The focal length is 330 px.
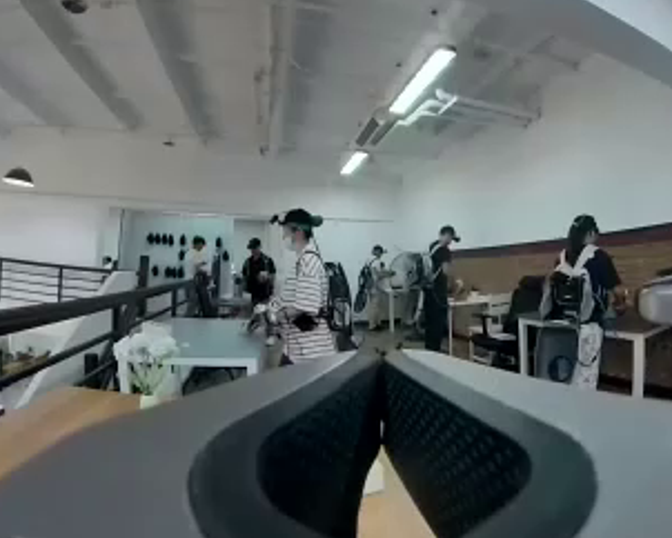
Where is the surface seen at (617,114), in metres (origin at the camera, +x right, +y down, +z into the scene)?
(2.489, -1.249, 2.145)

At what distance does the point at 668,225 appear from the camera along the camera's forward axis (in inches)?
75.91

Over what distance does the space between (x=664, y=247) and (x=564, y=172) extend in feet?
4.21

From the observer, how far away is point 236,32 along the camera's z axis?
294.0cm

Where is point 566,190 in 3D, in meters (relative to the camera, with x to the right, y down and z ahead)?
(2.350, -0.717, 2.900)

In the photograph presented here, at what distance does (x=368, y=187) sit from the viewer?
20.728 ft

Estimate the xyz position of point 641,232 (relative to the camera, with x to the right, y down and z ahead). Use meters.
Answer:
(2.554, -0.174, 2.177)

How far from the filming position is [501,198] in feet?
12.79

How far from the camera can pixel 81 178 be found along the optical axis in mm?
5454

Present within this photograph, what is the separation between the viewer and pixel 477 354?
4027 mm

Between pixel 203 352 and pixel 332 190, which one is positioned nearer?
pixel 203 352

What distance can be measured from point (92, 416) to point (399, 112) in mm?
3473

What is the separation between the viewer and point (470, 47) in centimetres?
227.9

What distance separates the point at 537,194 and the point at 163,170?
6.05m

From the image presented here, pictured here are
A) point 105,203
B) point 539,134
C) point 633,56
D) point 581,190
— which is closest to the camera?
point 633,56

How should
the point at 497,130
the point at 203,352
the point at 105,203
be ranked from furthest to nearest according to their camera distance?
the point at 105,203 > the point at 497,130 > the point at 203,352

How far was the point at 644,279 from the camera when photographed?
220.9 cm

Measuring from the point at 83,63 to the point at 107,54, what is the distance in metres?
0.42

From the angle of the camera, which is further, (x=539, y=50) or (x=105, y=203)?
(x=105, y=203)

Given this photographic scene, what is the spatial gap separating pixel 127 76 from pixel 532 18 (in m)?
5.21

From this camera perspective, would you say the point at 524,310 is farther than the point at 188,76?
No

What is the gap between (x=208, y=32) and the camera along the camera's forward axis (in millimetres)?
2972

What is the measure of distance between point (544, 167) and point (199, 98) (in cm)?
488.2
